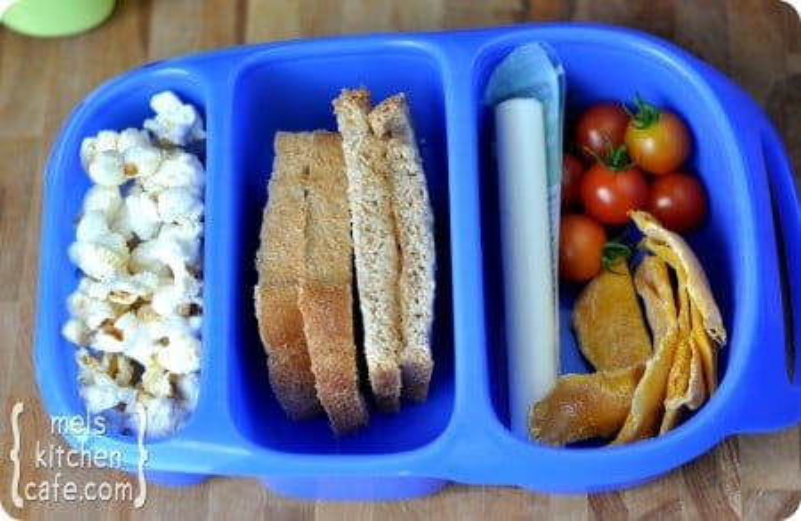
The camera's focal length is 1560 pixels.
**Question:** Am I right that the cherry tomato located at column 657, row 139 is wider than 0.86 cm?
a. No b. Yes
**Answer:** b

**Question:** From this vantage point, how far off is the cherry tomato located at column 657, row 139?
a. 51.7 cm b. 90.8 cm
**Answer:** a

